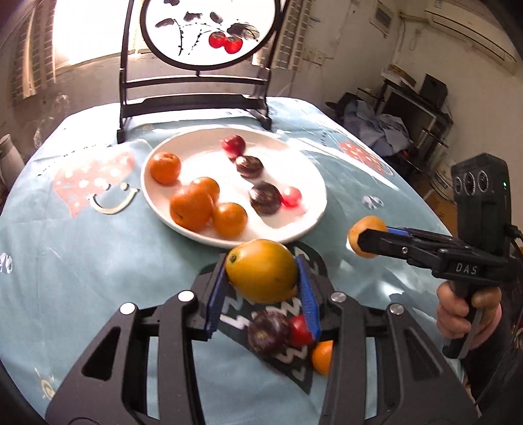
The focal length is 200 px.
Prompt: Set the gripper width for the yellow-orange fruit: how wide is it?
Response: About 3.6 cm.

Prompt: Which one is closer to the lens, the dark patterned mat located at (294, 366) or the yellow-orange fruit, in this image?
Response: The yellow-orange fruit.

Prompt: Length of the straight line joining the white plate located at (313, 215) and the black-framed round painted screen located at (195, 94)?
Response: About 38.4 cm.

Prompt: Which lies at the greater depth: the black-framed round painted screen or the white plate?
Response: The black-framed round painted screen.

